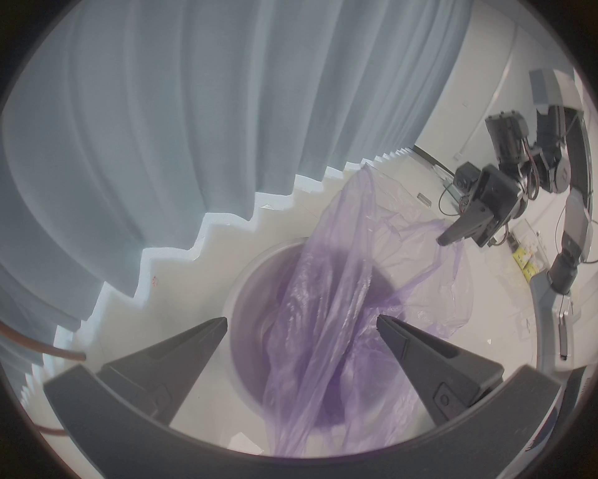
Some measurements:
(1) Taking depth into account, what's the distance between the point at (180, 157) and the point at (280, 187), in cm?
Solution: 33.6 cm
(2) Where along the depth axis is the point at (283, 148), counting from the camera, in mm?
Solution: 440 mm
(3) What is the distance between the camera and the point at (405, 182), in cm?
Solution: 101.6 cm
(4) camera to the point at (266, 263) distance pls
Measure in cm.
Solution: 19.0 cm
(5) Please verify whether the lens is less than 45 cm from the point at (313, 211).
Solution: no
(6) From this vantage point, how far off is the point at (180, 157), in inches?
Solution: 10.8 in
